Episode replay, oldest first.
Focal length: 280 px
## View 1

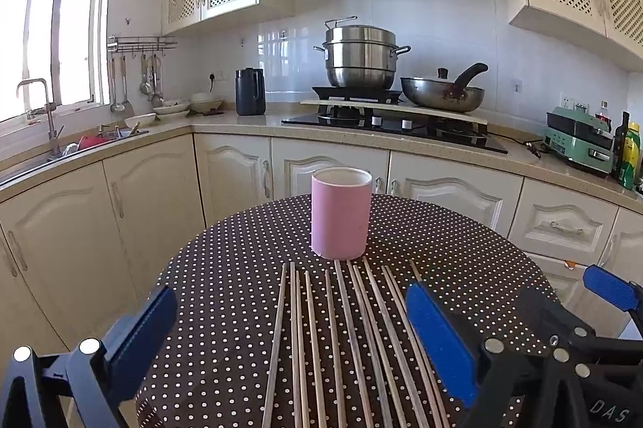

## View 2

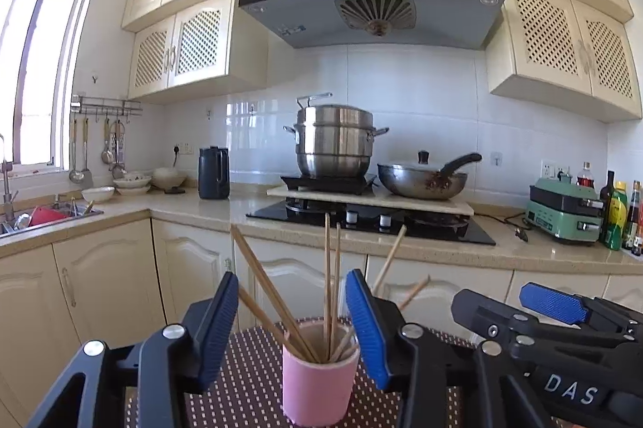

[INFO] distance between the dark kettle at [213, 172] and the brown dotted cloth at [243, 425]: 105 cm
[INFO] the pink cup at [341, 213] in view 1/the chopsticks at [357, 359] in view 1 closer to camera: The chopsticks
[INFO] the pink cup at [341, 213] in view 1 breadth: 8 cm
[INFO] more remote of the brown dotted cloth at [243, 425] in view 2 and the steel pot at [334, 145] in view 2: The steel pot
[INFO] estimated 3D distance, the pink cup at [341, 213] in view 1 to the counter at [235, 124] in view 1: 81 cm
